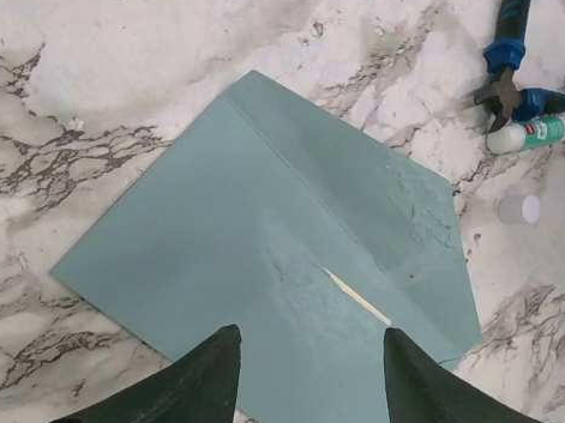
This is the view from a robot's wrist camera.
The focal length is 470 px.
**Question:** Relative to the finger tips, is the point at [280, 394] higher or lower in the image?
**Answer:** lower

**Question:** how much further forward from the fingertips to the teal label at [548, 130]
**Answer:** 21.0 centimetres

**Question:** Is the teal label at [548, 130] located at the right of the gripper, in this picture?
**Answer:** yes

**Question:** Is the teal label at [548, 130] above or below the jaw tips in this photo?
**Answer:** above

